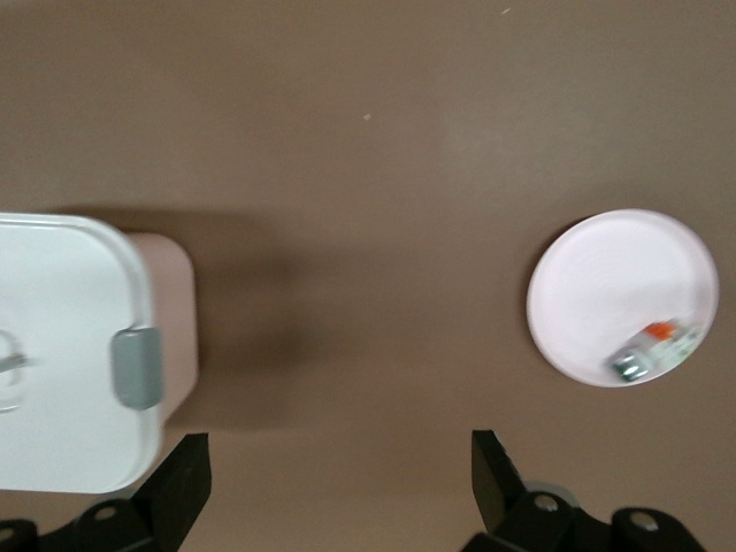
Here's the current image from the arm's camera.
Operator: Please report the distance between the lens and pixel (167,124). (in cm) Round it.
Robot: 47 centimeters.
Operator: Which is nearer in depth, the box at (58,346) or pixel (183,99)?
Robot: The box at (58,346), it seems.
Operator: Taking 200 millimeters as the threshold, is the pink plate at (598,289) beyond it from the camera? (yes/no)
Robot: yes
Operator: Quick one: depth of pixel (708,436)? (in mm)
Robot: I'd estimate 487 millimeters.
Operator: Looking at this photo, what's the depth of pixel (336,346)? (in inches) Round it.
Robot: Roughly 20 inches.
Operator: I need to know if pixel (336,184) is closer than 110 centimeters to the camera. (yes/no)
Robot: yes
